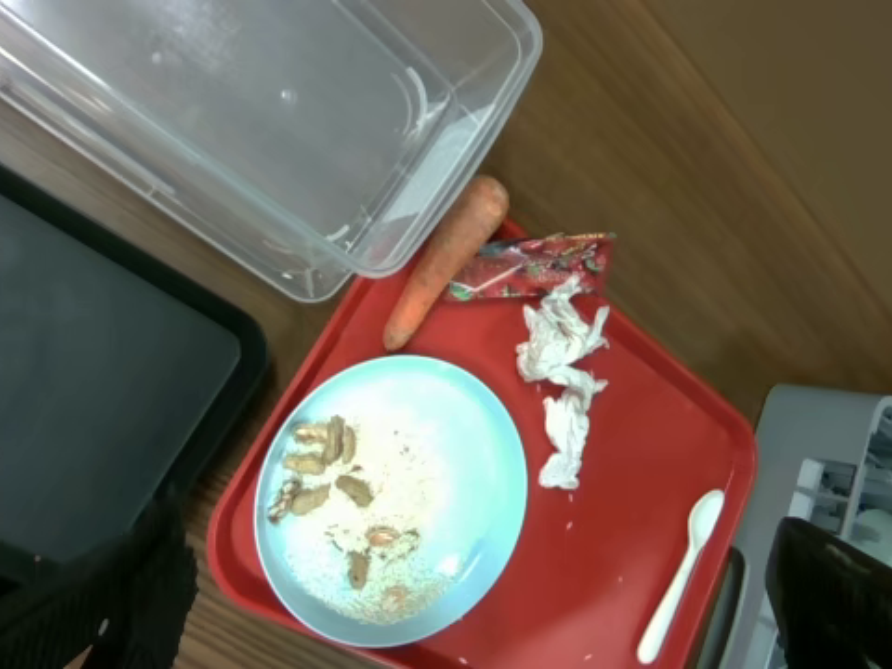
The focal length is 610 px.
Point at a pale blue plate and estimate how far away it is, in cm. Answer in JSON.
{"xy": [424, 387], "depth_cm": 40.6}
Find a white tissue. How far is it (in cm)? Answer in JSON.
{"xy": [564, 337], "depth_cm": 44.8}
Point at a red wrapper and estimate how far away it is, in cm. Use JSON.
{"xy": [519, 268], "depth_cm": 43.6}
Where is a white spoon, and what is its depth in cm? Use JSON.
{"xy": [705, 513], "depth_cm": 53.5}
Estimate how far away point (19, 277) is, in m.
0.306
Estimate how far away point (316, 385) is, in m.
0.378
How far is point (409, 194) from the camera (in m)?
0.365
